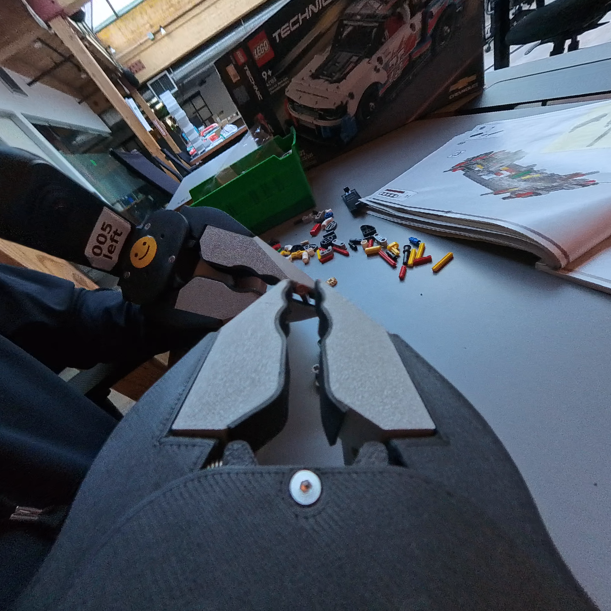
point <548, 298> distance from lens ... 17cm
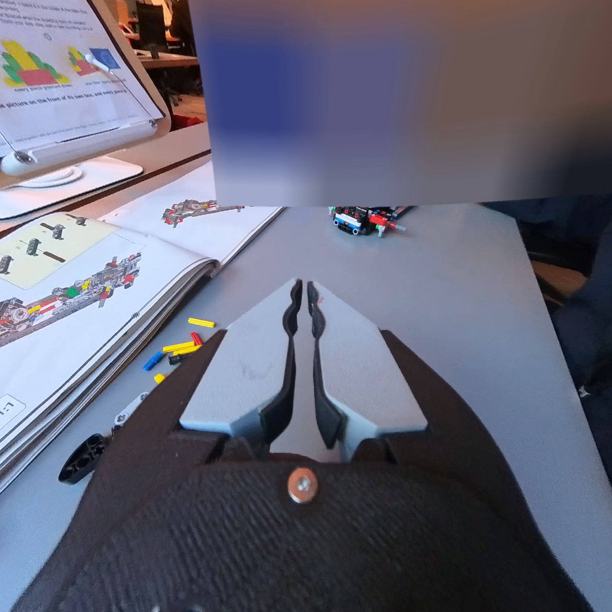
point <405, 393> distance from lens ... 7cm
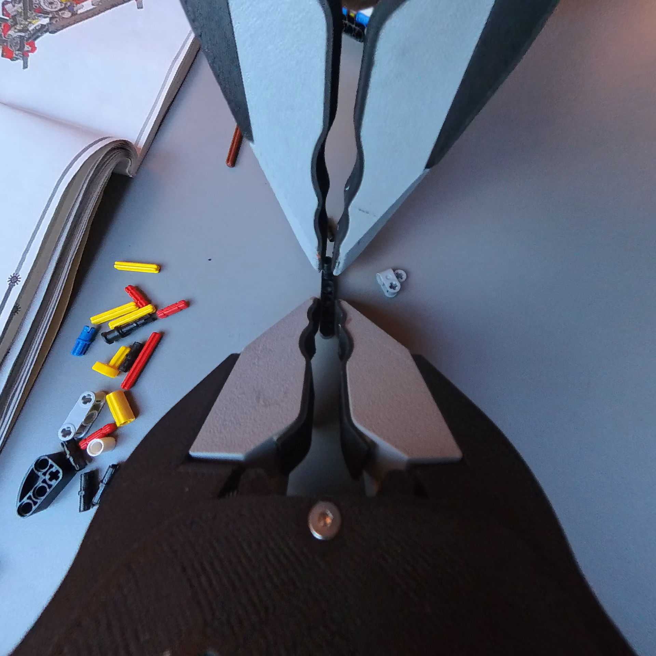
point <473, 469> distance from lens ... 6cm
